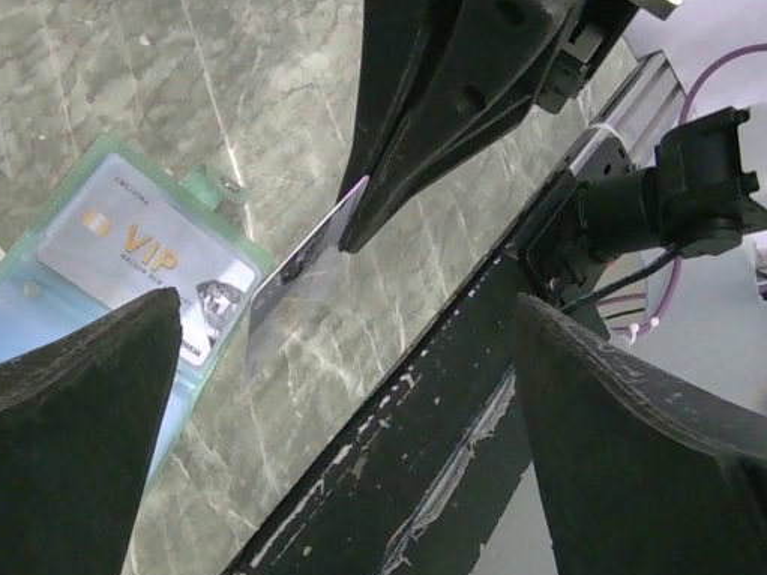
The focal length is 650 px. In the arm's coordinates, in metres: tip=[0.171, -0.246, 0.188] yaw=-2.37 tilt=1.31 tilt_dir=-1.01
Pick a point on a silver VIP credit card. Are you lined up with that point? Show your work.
Silver VIP credit card: at (312, 269)
Going straight down, the gripper lands at: (101, 373)
Error right in the image ≈ 0.024 m
Error up in the image ≈ 0.025 m
Image right, in the arm's axes = (cos(yaw), sin(yaw)) = (cos(-2.37), sin(-2.37)) = (-0.717, -0.697)
Image up, in the arm's axes = (-sin(yaw), cos(yaw)) = (0.697, -0.717)
Move = error right × image right + error up × image up = 0.024 × (-0.717, -0.697) + 0.025 × (0.697, -0.717) = (0.000, -0.035) m
New position = tip + move = (0.171, -0.246) + (0.000, -0.035) = (0.171, -0.281) m
Length of the move = √(0.000² + (-0.035)²) = 0.035 m
Lined up (within 0.02 m)? 0.035 ≥ 0.02, so no
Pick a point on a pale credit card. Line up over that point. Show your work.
Pale credit card: at (122, 243)
Going straight down, the gripper lands at: (101, 373)
Error right in the image ≈ -0.003 m
Error up in the image ≈ 0.056 m
Image right, in the arm's axes = (cos(yaw), sin(yaw)) = (cos(-2.37), sin(-2.37)) = (-0.717, -0.697)
Image up, in the arm's axes = (-sin(yaw), cos(yaw)) = (0.697, -0.717)
Move = error right × image right + error up × image up = -0.003 × (-0.717, -0.697) + 0.056 × (0.697, -0.717) = (0.041, -0.038) m
New position = tip + move = (0.171, -0.246) + (0.041, -0.038) = (0.212, -0.284) m
Length of the move = √(0.041² + (-0.038)²) = 0.056 m
Already lined up (within 0.02 m)? 0.056 ≥ 0.02, so no
